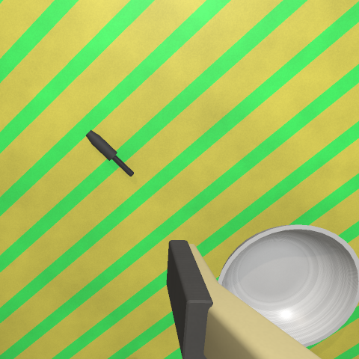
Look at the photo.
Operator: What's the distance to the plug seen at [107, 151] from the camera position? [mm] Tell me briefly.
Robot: The range from the camera to the plug seen at [107, 151] is 201 mm.
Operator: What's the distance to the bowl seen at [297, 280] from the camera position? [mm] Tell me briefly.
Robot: The range from the camera to the bowl seen at [297, 280] is 252 mm.
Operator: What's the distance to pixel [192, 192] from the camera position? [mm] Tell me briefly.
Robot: The range from the camera to pixel [192, 192] is 226 mm.
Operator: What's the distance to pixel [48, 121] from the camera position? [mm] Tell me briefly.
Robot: The range from the camera to pixel [48, 121] is 198 mm.
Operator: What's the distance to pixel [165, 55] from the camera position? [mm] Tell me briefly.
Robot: The range from the camera to pixel [165, 55] is 199 mm.
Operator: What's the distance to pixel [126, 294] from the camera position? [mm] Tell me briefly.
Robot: The range from the camera to pixel [126, 294] is 241 mm.
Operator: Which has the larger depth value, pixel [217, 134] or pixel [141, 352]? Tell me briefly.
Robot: Comparing pixel [217, 134] with pixel [141, 352], the object at greater depth is pixel [141, 352].
